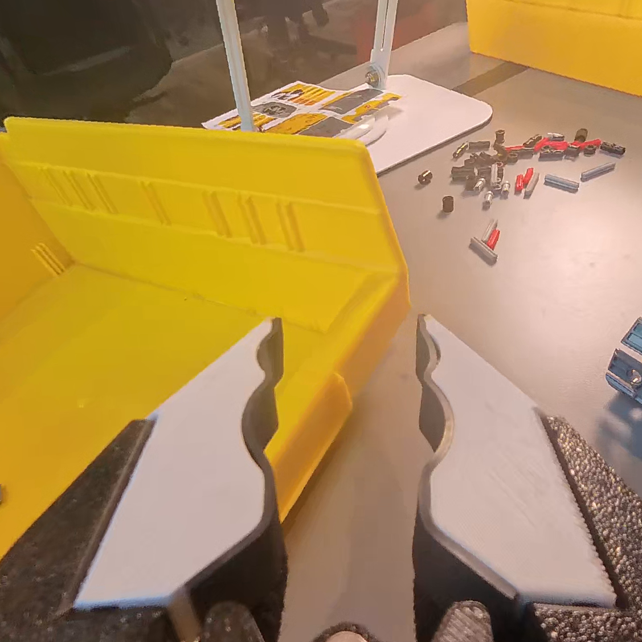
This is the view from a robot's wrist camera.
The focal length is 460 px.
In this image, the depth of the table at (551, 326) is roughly 224 mm.
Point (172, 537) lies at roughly 69 mm from the camera.
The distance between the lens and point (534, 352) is 215 mm.
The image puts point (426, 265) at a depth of 281 mm.
